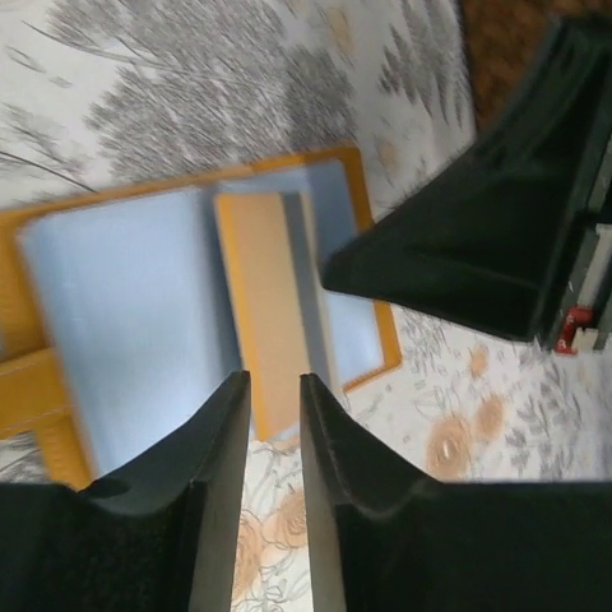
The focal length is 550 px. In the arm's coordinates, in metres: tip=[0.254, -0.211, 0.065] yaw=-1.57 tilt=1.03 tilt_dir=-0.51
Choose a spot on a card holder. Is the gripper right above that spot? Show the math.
Card holder: at (123, 319)
Spot straight below the gripper: (188, 363)
Gap right in the image ≈ -0.023 m
Gap up in the image ≈ 0.015 m
Image right, in the arm's axes = (cos(yaw), sin(yaw)) = (cos(-1.57), sin(-1.57)) = (0.001, -1.000)
Image up, in the arm's axes = (-sin(yaw), cos(yaw)) = (1.000, 0.001)
Move = gap right × image right + gap up × image up = -0.023 × (0.001, -1.000) + 0.015 × (1.000, 0.001) = (0.015, 0.023) m
New position = tip + move = (0.254, -0.211) + (0.015, 0.023) = (0.269, -0.188) m
Distance to move = √(0.015² + 0.023²) = 0.027 m
Lined up (within 0.02 m)? 0.027 ≥ 0.02, so no
